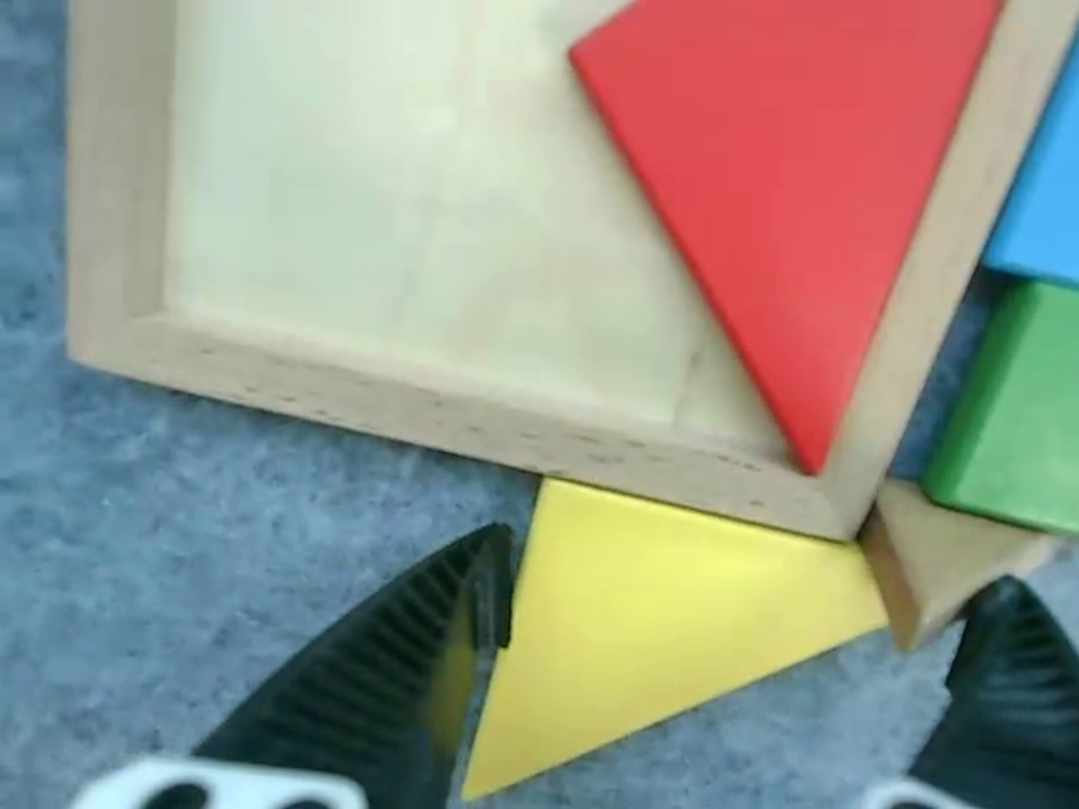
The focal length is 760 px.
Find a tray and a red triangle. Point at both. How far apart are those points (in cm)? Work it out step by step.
Tray: pixel (420, 422), depth ≈ 11.1 cm
Red triangle: pixel (793, 171), depth ≈ 9.6 cm
Offset across the image ≈ 5.9 cm
Depth offset = 11.1 − 9.6 = 1.5 cm
Distance = √(offset across the image² + depth offset²) = √(5.9² + 1.5²) = 6.1 cm
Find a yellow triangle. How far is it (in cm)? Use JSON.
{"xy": [658, 624], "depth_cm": 12.1}
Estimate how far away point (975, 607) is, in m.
0.100
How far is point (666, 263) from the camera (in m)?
0.108
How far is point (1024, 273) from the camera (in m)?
0.102
